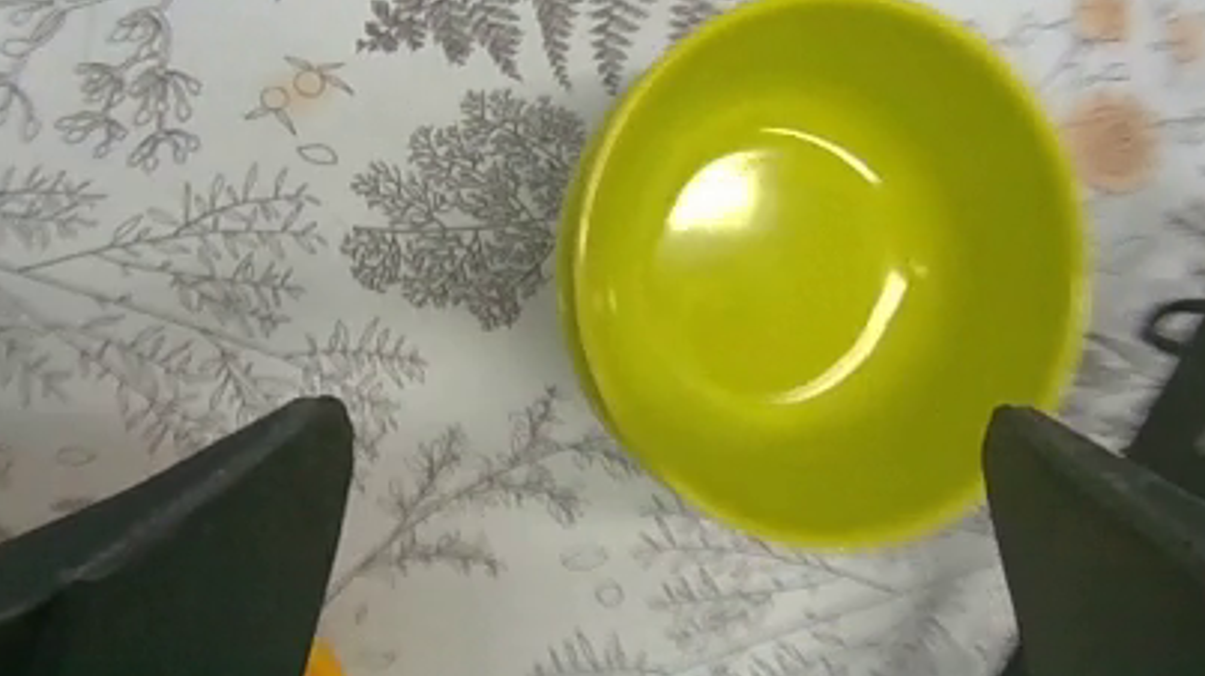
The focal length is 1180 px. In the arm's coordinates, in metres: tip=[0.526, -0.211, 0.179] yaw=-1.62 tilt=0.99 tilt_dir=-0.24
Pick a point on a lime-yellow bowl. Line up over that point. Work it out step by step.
Lime-yellow bowl: pixel (823, 234)
Where the gripper would land: (506, 412)
Offset right in the picture ≈ 0.069 m
Offset up in the picture ≈ 0.041 m
Picture right, in the arm's axes = (cos(yaw), sin(yaw)) = (cos(-1.62), sin(-1.62)) = (-0.049, -0.999)
Picture up, in the arm's axes = (-sin(yaw), cos(yaw)) = (0.999, -0.049)
Move = offset right × picture right + offset up × picture up = 0.069 × (-0.049, -0.999) + 0.041 × (0.999, -0.049) = (0.038, -0.071) m
Goal = tip + move = (0.526, -0.211) + (0.038, -0.071) = (0.564, -0.282) m
Distance to move = √(0.038² + (-0.071)²) = 0.081 m
Already lined up (within 0.02 m)? 0.081 ≥ 0.02, so no
